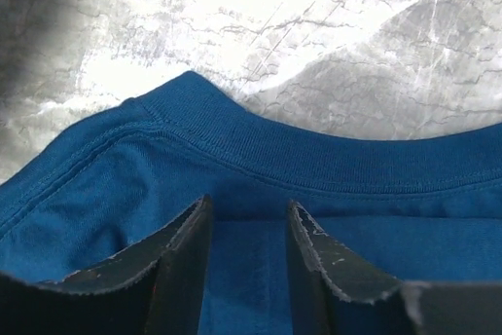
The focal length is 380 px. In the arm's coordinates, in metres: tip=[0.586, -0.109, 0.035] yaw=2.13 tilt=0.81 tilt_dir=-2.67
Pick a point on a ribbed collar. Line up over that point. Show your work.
Ribbed collar: pixel (278, 151)
Going straight down, the gripper lands at: (247, 204)
Gap right in the picture ≈ 0.012 m
Gap up in the picture ≈ 0.022 m
Picture right, in the arm's axes = (cos(yaw), sin(yaw)) = (cos(2.13), sin(2.13)) = (-0.531, 0.848)
Picture up, in the arm's axes = (-sin(yaw), cos(yaw)) = (-0.848, -0.531)
Move = gap right · picture right + gap up · picture up = 0.012 · (-0.531, 0.848) + 0.022 · (-0.848, -0.531) = (-0.025, -0.002) m
Target = tip + move = (0.586, -0.109) + (-0.025, -0.002) = (0.561, -0.111) m
Length of the move = √((-0.025)² + (-0.002)²) = 0.025 m
Lined up before the move (within 0.02 m)? 0.025 ≥ 0.02, so no
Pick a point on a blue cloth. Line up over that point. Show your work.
Blue cloth: pixel (473, 204)
Going straight down, the gripper lands at: (247, 204)
Gap right in the picture ≈ 0.097 m
Gap up in the picture ≈ -0.001 m
Picture right, in the arm's axes = (cos(yaw), sin(yaw)) = (cos(2.13), sin(2.13)) = (-0.531, 0.848)
Picture up, in the arm's axes = (-sin(yaw), cos(yaw)) = (-0.848, -0.531)
Move = gap right · picture right + gap up · picture up = 0.097 · (-0.531, 0.848) + (-0.001) · (-0.848, -0.531) = (-0.051, 0.083) m
Target = tip + move = (0.586, -0.109) + (-0.051, 0.083) = (0.535, -0.026) m
Length of the move = √((-0.051)² + 0.083²) = 0.097 m
Lined up before the move (within 0.02 m)? 0.097 ≥ 0.02, so no
